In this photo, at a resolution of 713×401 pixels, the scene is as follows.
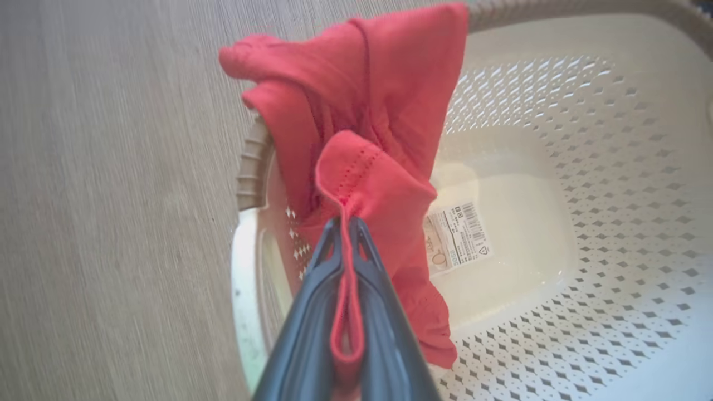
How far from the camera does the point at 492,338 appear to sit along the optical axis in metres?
0.239

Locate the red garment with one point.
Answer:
[367,183]

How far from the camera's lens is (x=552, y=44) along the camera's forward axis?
0.159 m

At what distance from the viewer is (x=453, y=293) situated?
26.3 cm

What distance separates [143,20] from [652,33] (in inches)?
16.68

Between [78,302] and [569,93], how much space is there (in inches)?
18.48

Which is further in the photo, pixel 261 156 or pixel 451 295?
pixel 451 295

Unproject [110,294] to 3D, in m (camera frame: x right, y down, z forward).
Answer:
(-0.230, 0.098, 0.249)

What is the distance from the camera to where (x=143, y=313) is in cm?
25.0

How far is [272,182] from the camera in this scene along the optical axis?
0.382ft

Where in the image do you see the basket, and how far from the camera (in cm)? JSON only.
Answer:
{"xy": [585, 183], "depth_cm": 25.0}

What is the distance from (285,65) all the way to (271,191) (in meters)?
0.051

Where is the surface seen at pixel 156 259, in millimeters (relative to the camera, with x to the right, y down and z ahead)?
(-188, 65, 255)

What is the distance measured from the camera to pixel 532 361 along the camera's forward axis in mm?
204

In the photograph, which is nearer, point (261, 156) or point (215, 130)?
point (261, 156)

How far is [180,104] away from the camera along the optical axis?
0.884ft

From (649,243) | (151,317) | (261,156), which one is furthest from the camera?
(151,317)

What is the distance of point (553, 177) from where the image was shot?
0.273 metres

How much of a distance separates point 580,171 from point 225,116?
34.8cm
